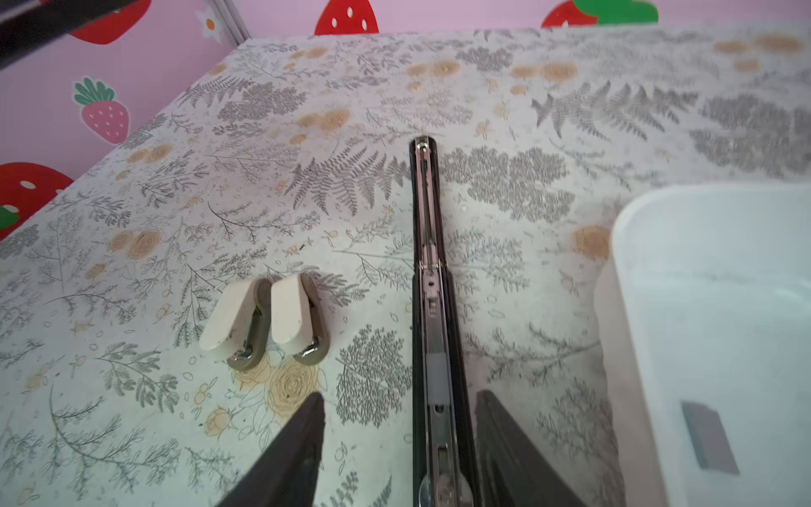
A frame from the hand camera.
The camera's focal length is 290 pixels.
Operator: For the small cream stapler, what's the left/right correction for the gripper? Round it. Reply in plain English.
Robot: Close to 11 centimetres to the left.
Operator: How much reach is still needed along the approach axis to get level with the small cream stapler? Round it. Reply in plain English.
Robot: Approx. 12 centimetres.
